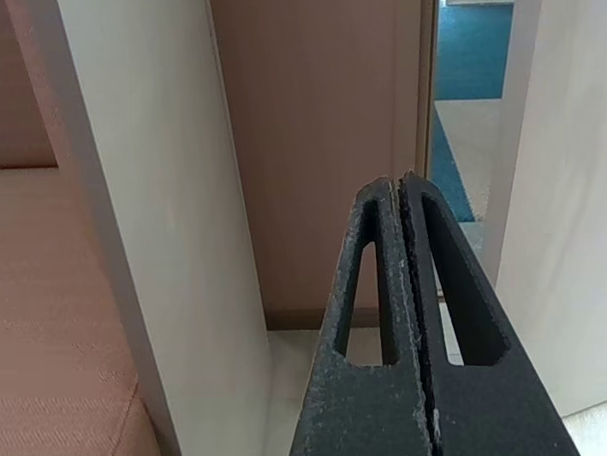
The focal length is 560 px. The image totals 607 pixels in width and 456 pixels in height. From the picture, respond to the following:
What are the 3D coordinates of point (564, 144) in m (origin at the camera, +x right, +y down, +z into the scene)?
(0.320, -0.102, 0.657)

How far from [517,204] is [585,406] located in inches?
18.66

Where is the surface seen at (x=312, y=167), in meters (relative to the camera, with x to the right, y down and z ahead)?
(0.017, -0.104, 0.958)

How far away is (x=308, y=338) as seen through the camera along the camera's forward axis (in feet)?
3.637

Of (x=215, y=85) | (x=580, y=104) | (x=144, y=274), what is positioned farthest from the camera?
(x=215, y=85)

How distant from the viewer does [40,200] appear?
0.851m

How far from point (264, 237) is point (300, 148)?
0.180m

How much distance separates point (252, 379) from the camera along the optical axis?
90.3 cm

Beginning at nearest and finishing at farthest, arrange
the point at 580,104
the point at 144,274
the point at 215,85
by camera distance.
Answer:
the point at 144,274 < the point at 580,104 < the point at 215,85

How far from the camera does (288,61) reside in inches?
34.08

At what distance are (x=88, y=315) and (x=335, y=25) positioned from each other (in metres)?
0.538

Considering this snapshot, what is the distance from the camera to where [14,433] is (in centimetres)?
48.1

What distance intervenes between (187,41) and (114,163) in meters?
0.292

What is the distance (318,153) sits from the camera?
0.946 m

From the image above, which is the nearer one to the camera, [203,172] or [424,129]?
[203,172]

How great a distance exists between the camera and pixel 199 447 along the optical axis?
0.601m

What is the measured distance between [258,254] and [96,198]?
0.599 metres

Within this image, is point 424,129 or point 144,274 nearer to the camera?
point 144,274

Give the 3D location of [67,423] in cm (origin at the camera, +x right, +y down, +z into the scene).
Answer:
(-19.6, 16.4, 48.5)

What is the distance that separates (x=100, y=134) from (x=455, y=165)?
1.359 meters

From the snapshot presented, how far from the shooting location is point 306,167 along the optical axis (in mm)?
958

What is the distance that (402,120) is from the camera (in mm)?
908

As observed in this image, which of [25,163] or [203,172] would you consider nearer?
[203,172]
